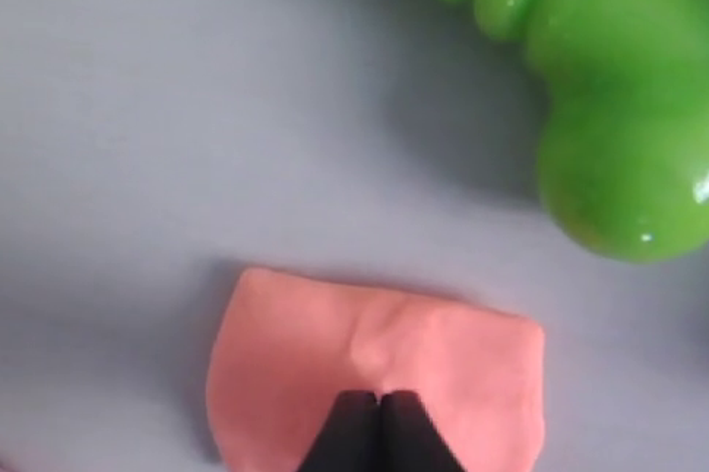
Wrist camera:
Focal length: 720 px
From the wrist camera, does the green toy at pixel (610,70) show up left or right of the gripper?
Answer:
right
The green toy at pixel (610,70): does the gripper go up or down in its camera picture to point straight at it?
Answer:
up
